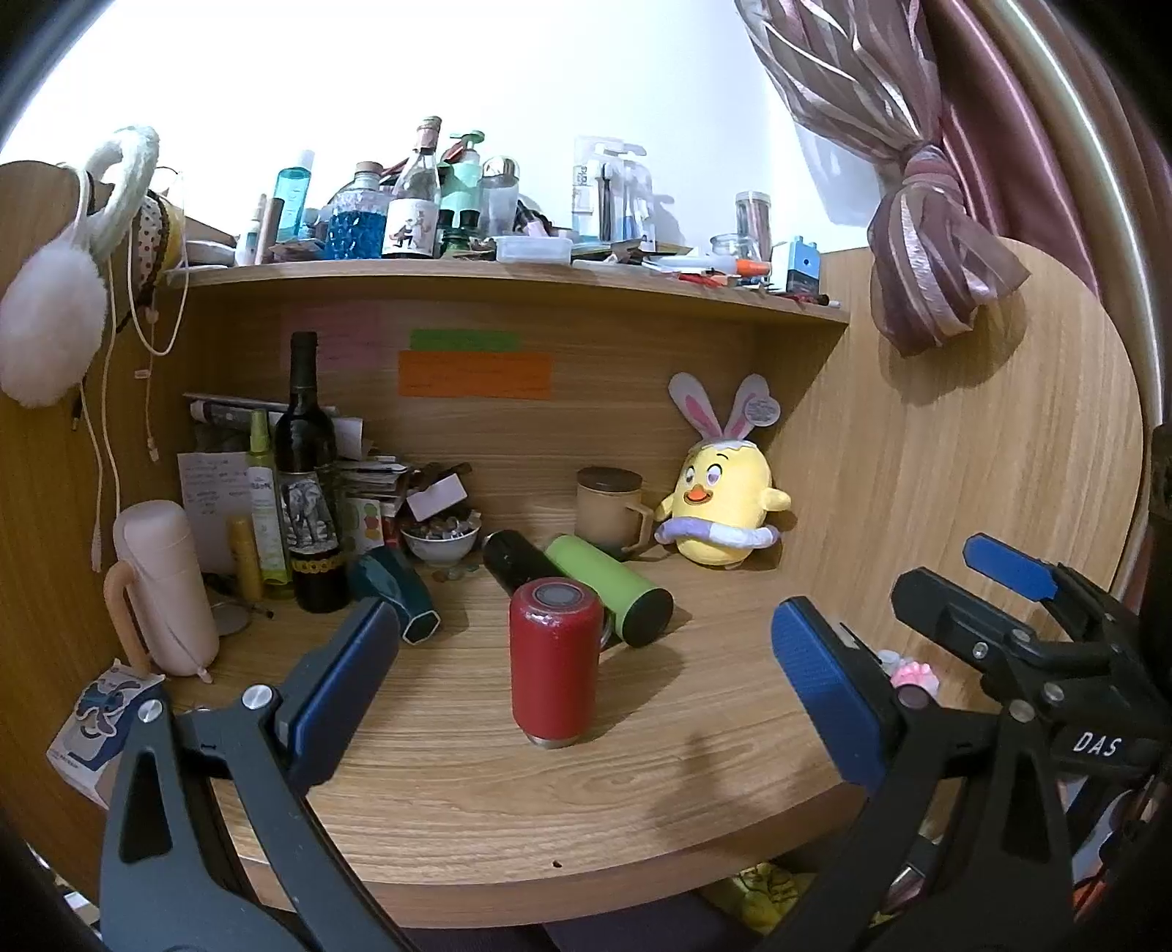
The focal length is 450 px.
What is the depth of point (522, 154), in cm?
53.3
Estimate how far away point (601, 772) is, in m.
0.277
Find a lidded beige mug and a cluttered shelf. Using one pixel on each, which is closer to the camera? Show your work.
Lidded beige mug: pixel (610, 506), depth ≈ 59.2 cm
Cluttered shelf: pixel (513, 275), depth ≈ 36.5 cm
Compare the depths: 36.5 < 59.2
Answer: cluttered shelf
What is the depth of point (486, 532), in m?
0.655
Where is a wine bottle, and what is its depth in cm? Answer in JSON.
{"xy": [308, 499], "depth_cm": 38.8}
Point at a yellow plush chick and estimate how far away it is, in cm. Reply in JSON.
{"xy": [722, 513], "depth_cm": 57.2}
